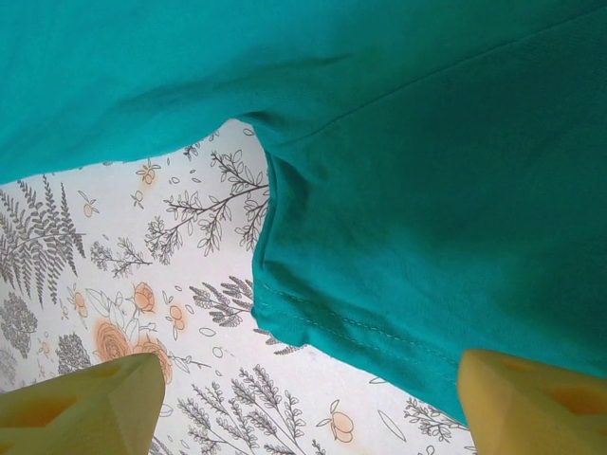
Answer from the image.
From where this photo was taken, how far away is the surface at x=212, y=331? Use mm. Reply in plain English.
The surface at x=212, y=331 sits 181mm from the camera.

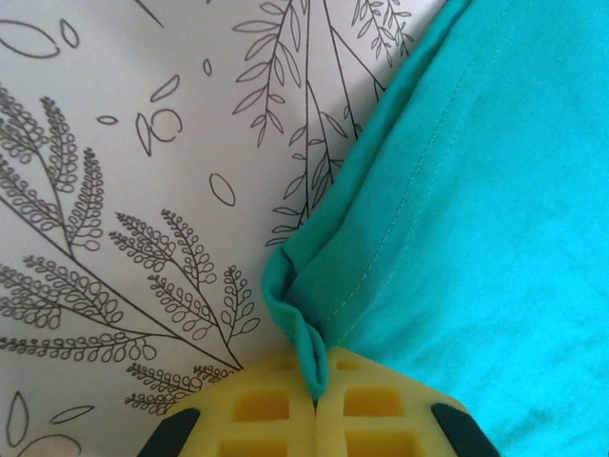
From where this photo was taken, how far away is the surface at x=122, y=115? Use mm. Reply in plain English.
The surface at x=122, y=115 sits 66mm from the camera.

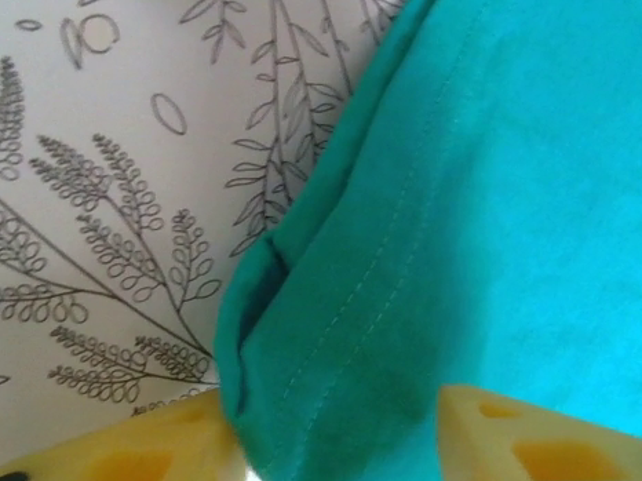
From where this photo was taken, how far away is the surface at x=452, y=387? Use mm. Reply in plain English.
The surface at x=452, y=387 sits 89mm from the camera.

